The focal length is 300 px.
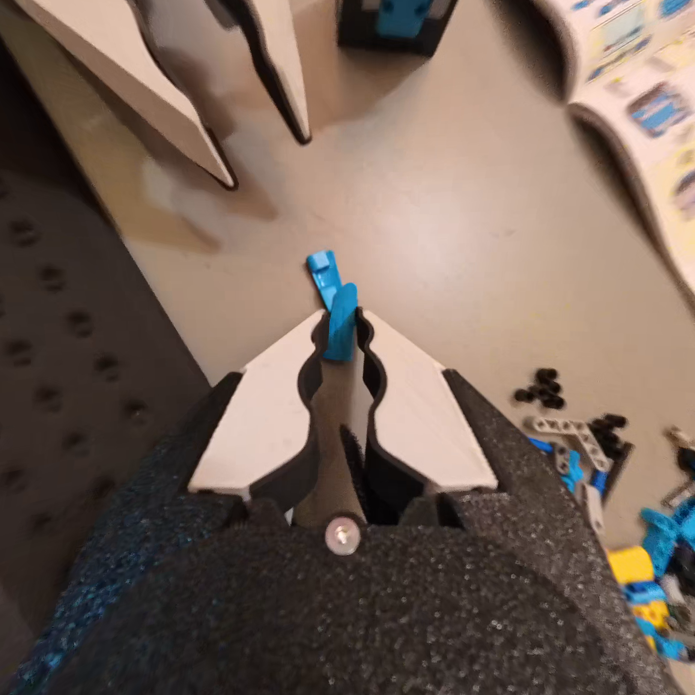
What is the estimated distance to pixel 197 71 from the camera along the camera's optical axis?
15.3cm

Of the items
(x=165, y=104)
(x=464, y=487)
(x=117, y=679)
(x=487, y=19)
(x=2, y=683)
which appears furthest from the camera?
(x=487, y=19)

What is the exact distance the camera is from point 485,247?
173 mm

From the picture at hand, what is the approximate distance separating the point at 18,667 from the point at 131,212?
0.190 meters

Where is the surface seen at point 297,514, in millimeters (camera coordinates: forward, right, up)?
(153, -25, -84)

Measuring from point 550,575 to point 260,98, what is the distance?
21.5 cm

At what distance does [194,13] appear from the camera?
0.503 ft

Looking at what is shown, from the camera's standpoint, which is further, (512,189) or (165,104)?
(512,189)

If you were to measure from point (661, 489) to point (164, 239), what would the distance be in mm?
312

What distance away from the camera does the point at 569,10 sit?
0.524ft

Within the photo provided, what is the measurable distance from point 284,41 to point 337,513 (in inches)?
7.68

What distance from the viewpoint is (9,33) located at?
0.140 metres

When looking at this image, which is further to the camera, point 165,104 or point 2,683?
point 2,683

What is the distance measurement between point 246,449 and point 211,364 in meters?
0.091

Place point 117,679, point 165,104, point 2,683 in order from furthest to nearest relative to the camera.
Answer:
point 2,683
point 165,104
point 117,679

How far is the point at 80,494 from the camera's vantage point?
121mm

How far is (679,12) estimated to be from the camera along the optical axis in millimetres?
182

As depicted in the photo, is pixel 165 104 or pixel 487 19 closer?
pixel 165 104

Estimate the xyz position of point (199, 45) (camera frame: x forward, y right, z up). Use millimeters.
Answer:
(153, -76, 156)

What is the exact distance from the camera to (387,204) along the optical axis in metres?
0.165

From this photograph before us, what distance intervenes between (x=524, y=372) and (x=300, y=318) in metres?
0.130

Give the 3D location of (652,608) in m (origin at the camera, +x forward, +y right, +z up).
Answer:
(0.168, 0.168, -0.143)

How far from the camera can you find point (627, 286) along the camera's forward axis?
184 millimetres
